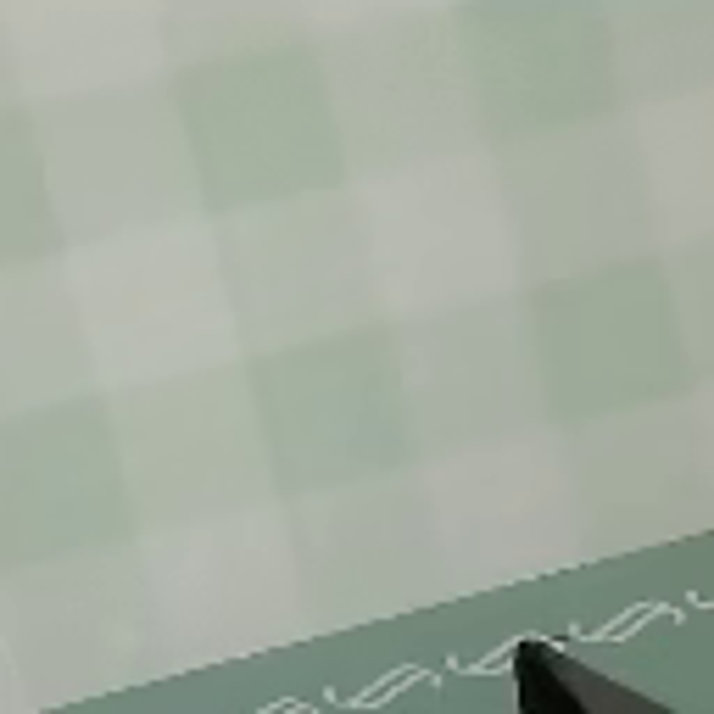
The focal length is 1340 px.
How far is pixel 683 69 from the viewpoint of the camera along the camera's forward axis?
384mm

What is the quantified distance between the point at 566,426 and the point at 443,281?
0.05 meters

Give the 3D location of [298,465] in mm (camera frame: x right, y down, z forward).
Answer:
(-16, 30, 364)

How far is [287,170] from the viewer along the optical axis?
0.37 m

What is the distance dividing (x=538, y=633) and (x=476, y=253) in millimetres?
106

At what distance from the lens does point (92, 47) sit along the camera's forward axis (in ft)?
1.19

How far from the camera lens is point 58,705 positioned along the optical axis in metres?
0.35

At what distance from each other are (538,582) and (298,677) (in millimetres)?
71

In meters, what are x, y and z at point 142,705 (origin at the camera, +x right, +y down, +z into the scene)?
(-0.058, 0.094, 0.354)

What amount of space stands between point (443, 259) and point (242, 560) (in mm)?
99

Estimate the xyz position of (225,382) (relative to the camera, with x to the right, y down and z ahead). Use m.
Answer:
(-0.035, 0.007, 0.362)

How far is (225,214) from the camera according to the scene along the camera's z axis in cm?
36.5

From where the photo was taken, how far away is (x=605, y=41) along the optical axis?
0.38 metres

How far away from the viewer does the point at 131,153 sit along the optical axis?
0.36 metres

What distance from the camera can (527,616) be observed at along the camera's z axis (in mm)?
370

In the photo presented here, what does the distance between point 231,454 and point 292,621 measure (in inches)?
1.92

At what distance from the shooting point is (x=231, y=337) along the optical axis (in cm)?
36.3

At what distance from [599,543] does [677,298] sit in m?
0.07
